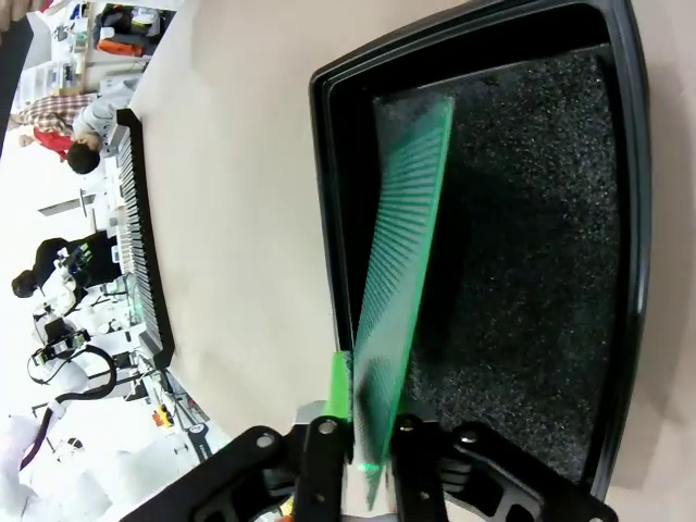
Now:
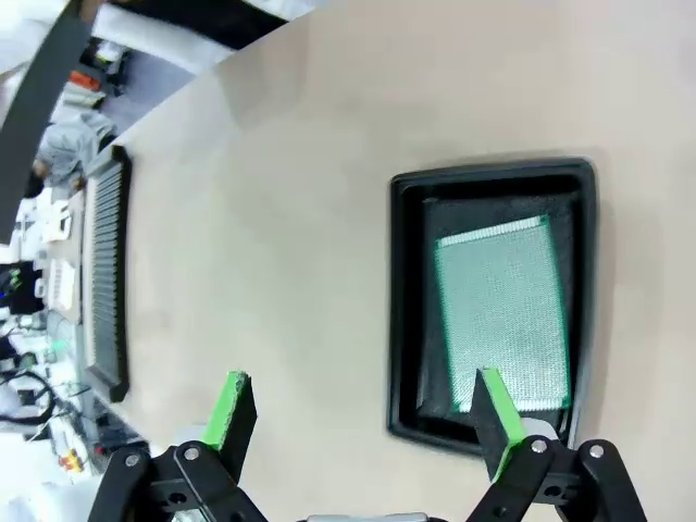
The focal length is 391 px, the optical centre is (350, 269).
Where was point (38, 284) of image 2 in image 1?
[114, 251]
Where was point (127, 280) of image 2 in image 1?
[156, 245]
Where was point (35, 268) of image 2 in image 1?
[109, 235]
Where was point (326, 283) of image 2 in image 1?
[291, 233]
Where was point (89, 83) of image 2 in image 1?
[131, 49]
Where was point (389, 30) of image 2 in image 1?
out of view
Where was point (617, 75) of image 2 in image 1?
out of view
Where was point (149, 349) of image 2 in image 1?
[180, 312]
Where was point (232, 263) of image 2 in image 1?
[216, 217]
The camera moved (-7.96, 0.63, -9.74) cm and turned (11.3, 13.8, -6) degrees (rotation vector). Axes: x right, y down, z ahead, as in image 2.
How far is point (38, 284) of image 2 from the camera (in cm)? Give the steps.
Same point in image 1: (114, 251)
Lens distortion: too large to triangulate
Depth by eye ~ 203.0 cm
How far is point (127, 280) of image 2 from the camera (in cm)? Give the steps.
Same point in image 1: (156, 245)
Lens distortion: too large to triangulate
Depth by eye ~ 62.8 cm
